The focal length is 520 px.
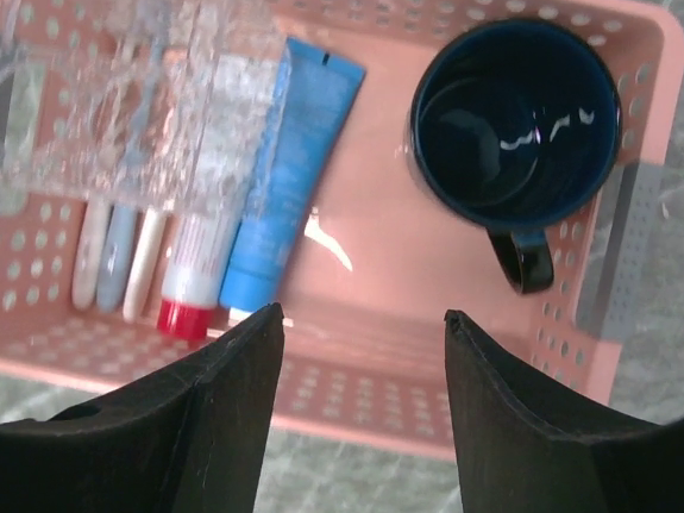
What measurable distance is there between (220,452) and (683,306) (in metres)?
0.303

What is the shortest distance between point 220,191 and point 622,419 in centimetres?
24.2

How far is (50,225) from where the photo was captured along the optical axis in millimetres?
281

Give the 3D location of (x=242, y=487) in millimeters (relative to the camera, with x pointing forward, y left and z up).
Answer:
(108, 20, -48)

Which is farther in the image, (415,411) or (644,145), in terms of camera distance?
(415,411)

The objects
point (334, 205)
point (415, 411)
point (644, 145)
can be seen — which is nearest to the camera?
point (644, 145)

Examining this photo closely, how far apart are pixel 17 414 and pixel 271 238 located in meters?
0.196

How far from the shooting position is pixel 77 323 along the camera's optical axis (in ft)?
0.977

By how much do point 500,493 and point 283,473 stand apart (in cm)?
26.7

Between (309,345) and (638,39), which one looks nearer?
(638,39)

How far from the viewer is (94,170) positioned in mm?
205

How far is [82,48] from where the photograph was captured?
277 millimetres

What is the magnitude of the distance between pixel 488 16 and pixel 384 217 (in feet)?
0.388

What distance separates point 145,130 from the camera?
29.4cm

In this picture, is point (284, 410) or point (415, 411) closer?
point (284, 410)

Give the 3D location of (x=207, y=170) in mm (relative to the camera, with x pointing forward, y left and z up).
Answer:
(281, 71, 46)

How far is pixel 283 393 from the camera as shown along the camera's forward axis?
9.92 inches

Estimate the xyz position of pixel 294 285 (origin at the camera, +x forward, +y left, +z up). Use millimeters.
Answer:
(307, 27, -17)

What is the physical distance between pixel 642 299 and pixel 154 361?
10.88 inches

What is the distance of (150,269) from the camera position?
0.300 m

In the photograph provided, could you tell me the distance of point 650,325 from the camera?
297 millimetres

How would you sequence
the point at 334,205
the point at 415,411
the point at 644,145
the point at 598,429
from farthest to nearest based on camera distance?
1. the point at 334,205
2. the point at 415,411
3. the point at 644,145
4. the point at 598,429

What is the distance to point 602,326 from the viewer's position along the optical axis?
217 millimetres
